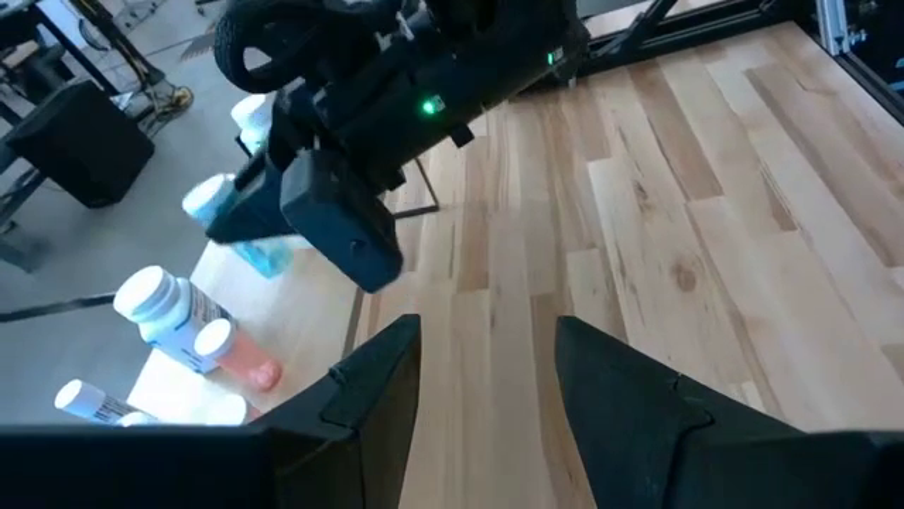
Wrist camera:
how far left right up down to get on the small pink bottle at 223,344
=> Left: 0.158 m, down: 0.095 m
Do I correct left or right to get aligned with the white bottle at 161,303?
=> Left
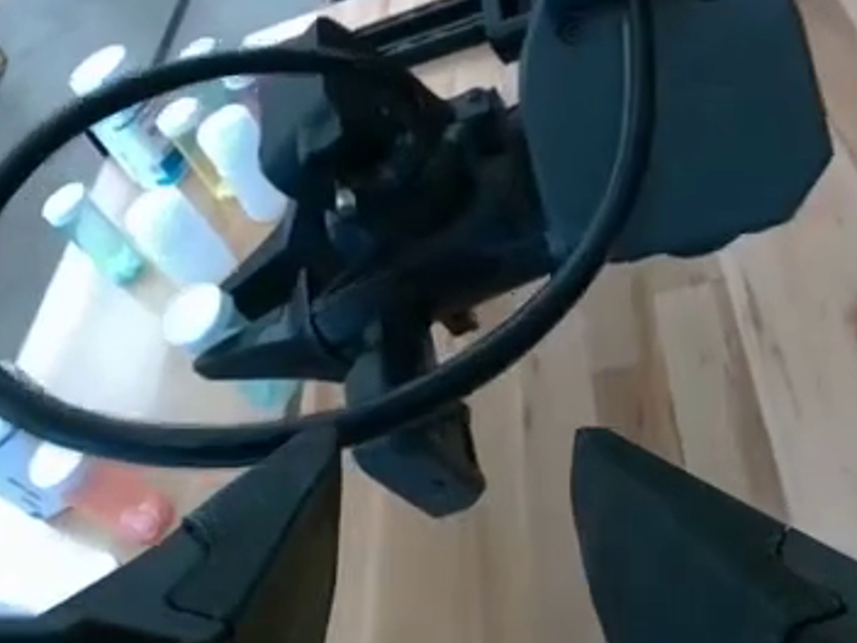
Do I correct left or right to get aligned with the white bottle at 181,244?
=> Left
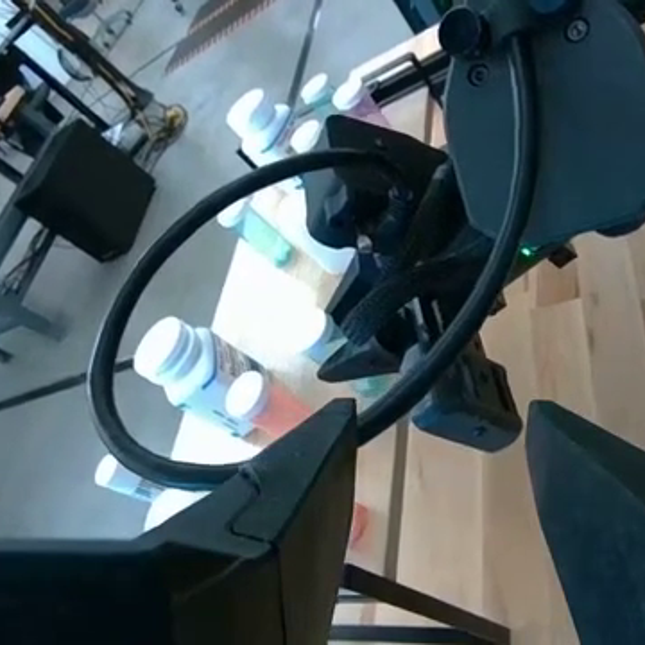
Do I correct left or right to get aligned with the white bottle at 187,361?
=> Left
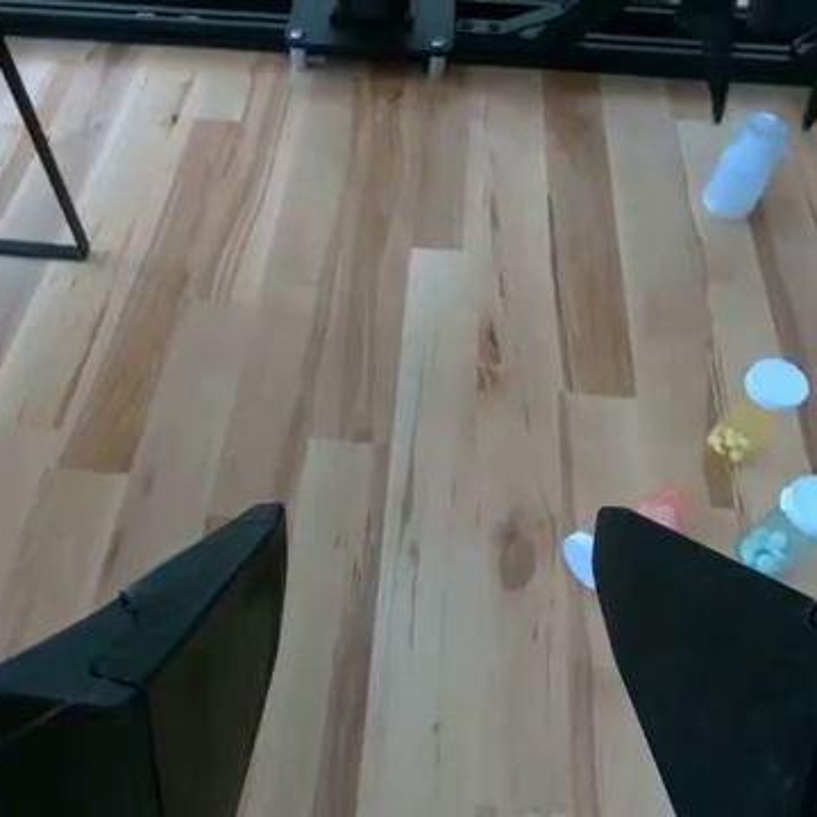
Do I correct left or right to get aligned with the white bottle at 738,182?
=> Right
